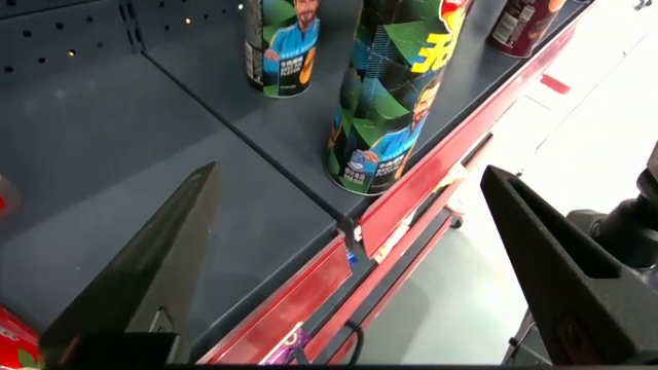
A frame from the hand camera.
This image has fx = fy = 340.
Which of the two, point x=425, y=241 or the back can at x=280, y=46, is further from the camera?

Point x=425, y=241.

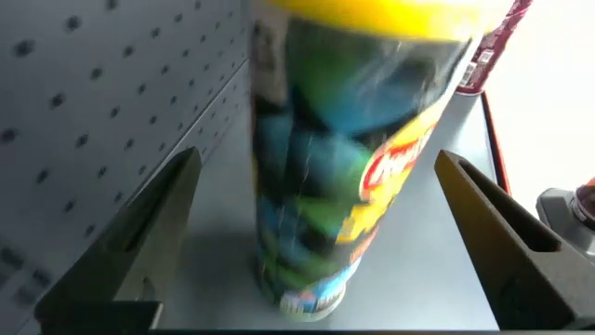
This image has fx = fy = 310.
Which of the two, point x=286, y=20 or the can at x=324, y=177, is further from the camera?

The can at x=324, y=177.

